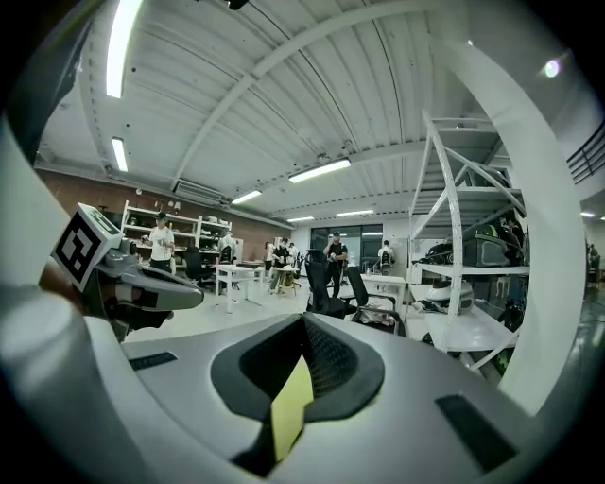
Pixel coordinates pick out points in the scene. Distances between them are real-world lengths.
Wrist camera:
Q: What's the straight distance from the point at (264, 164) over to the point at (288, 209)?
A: 2.39 m
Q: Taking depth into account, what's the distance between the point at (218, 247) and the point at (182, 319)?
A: 1.93 m
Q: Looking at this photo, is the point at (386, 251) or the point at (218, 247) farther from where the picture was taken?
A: the point at (386, 251)
